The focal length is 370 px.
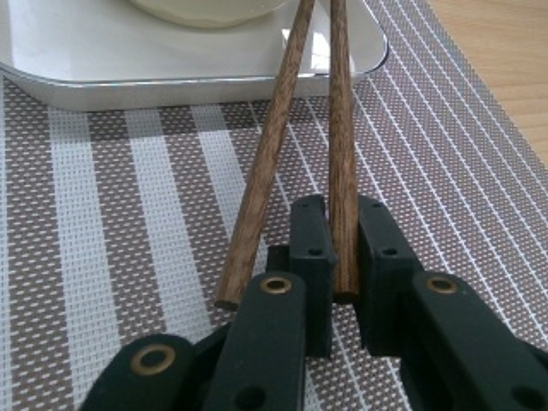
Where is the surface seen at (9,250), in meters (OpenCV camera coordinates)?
(-0.069, 0.012, 0.102)

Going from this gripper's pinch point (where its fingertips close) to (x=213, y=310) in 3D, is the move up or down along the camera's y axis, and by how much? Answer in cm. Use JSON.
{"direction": "down", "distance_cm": 2.2}

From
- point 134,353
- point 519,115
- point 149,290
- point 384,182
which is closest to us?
point 134,353

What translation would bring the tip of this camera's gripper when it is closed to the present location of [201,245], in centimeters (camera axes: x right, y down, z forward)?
(-3.9, 0.5, 0.2)

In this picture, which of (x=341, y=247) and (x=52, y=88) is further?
(x=52, y=88)

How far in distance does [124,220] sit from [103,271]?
1.6 cm

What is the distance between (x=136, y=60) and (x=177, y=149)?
1.65 inches

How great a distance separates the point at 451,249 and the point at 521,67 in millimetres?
156

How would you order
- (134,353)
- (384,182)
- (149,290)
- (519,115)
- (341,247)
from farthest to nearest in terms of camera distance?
(519,115), (384,182), (149,290), (341,247), (134,353)

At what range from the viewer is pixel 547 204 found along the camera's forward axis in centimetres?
16.3

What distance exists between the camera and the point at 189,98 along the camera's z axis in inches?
5.20

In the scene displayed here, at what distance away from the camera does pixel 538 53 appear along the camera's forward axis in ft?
0.769

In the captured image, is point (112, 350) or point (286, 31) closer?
point (112, 350)

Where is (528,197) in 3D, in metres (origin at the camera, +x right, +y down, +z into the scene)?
(0.116, -0.004, 0.162)

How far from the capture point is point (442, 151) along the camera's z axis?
0.163 meters

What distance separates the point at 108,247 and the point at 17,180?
1.31 inches

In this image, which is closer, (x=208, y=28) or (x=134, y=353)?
(x=134, y=353)

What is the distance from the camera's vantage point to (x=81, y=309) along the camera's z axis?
99mm

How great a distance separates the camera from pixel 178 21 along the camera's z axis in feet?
0.492

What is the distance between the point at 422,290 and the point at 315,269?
0.020 meters

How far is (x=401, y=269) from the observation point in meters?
0.073

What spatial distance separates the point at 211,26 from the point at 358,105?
2.80 inches

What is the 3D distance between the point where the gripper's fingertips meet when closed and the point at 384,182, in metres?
0.046

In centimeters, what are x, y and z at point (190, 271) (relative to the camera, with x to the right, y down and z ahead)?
(-2.4, 1.9, 11.0)

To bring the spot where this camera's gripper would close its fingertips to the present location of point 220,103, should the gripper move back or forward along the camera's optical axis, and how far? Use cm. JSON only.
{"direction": "forward", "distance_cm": 3.1}

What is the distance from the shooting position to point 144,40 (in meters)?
0.148

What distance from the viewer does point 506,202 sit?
157 mm
